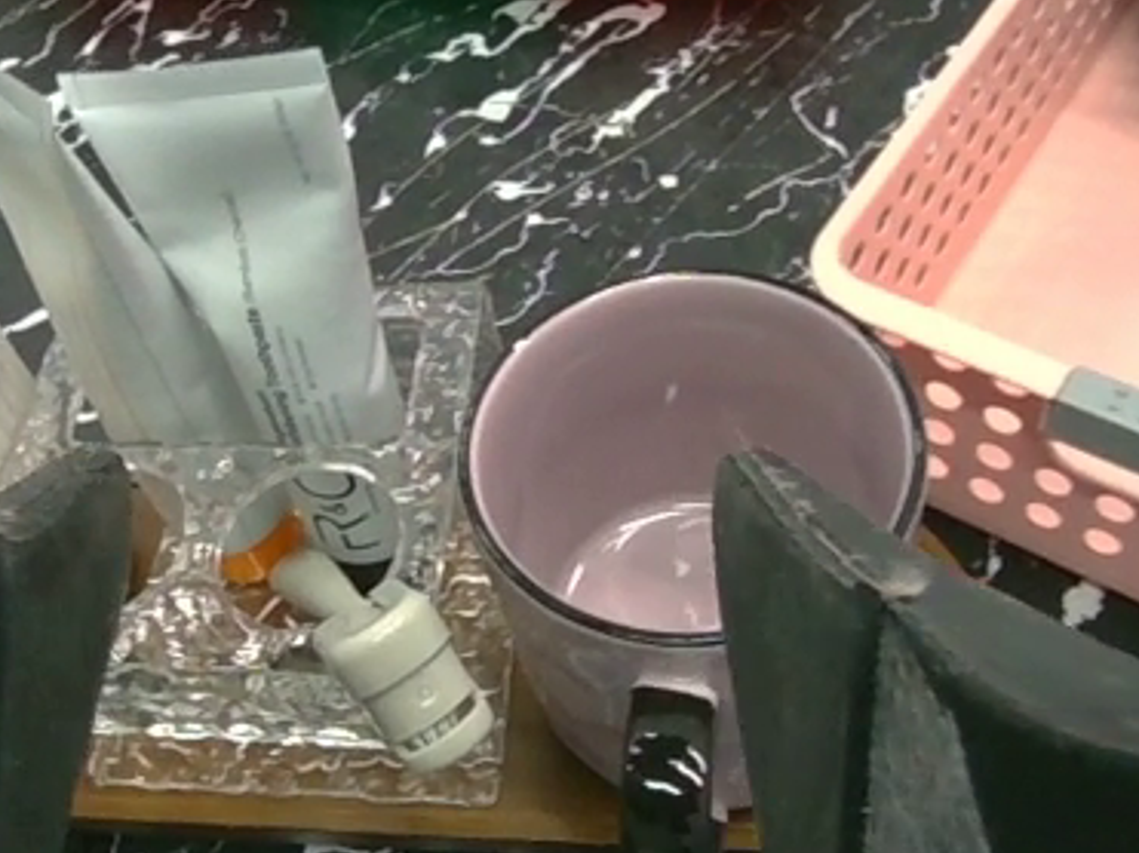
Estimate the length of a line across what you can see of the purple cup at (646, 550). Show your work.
Real size ≈ 10.1 cm
Edges: (552, 722), (791, 290)
Size in pixels = √((791 - 552)² + (722 - 290)²) = 494 px
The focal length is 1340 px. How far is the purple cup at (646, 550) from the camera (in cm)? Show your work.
Depth = focal length · real size / size in pixels = 1340 · 10.1 / 494 = 27.4 cm
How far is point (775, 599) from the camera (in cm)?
11.8
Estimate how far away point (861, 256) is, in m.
0.34
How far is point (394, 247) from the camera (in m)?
0.47
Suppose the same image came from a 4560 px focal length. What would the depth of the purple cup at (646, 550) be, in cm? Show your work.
Depth = focal length · real size / size in pixels = 4560 · 10.1 / 494 = 93.2 cm
